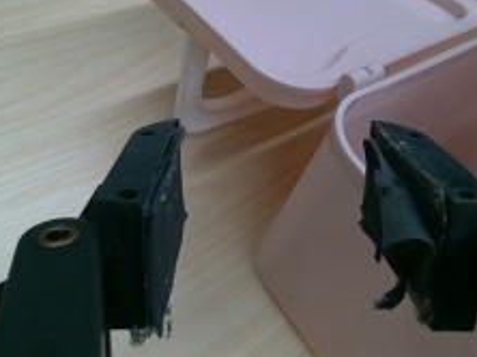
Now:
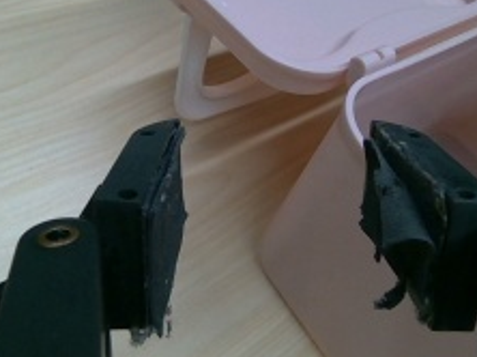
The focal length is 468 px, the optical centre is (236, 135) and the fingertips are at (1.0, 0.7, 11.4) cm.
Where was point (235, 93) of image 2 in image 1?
[232, 107]
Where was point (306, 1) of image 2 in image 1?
[300, 18]
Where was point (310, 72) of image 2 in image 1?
[302, 87]
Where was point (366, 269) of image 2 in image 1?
[363, 274]
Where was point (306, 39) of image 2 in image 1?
[299, 55]
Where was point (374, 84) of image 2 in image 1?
[364, 100]
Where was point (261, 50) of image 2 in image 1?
[255, 67]
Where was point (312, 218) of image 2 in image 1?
[307, 226]
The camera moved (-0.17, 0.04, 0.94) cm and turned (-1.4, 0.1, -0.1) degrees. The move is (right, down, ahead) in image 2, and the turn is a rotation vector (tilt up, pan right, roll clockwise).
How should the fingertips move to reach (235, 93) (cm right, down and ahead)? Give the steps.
Same point in image 1: (232, 107)
Lens distortion: small
Without the rotation = (232, 107) rotated by (1.4, -0.1, 0.1) degrees = (231, 95)
Shift in x = 231 - 235 = -4 px, too small to triangulate
Depth by eye: about 31.1 cm
Right of the camera = (x - centre x) * depth / focal length = (235 - 236) * 31.1 / 468 = -0.1 cm
Down from the camera = (y - centre y) * depth / focal length = (93 - 135) * 31.1 / 468 = -2.8 cm
Offset = (right, down, depth) - fingertips = (-0.1, -2.8, 31.1) - (1.0, 0.7, 11.4) = (-1.1, -3.5, 19.7) cm
Between the fingers? no
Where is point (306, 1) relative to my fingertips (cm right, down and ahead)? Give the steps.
Same point in image 1: (300, 18)
Lens distortion: small
Without the rotation = (300, 18) rotated by (1.4, -0.1, 0.1) degrees = (300, 6)
Shift in x = 300 - 306 = -6 px, too small to triangulate
Depth by eye: about 26.6 cm
Right of the camera = (x - centre x) * depth / focal length = (306 - 236) * 26.6 / 468 = 4.0 cm
Down from the camera = (y - centre y) * depth / focal length = (1 - 135) * 26.6 / 468 = -7.6 cm
Offset = (right, down, depth) - fingertips = (4.0, -7.6, 26.6) - (1.0, 0.7, 11.4) = (3.0, -8.3, 15.2) cm
Between the fingers? no
